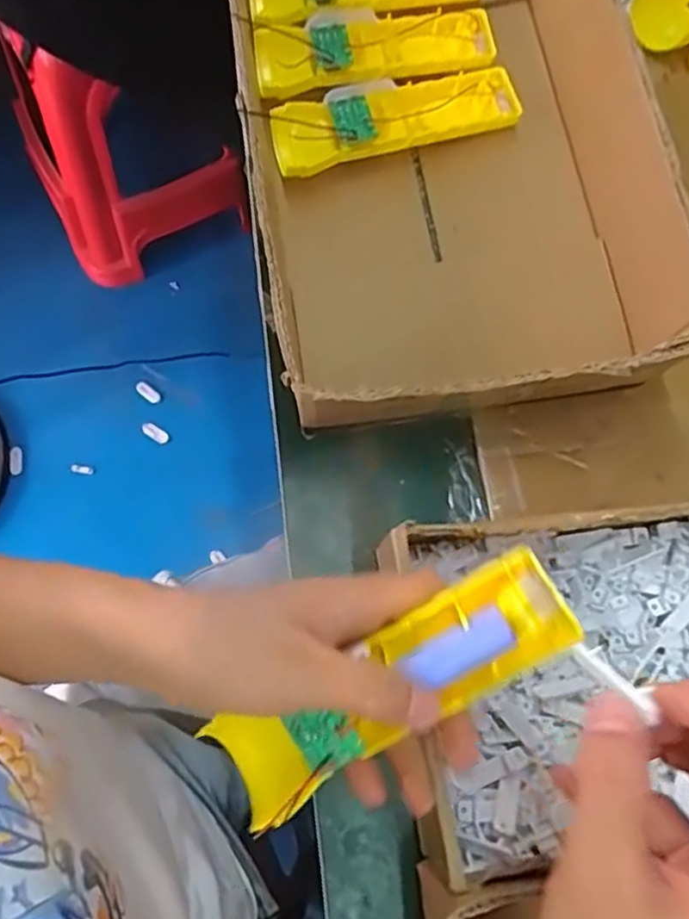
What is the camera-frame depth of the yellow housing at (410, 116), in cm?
47.4
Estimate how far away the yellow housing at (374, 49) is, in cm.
48.9
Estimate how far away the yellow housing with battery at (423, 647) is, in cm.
29.1
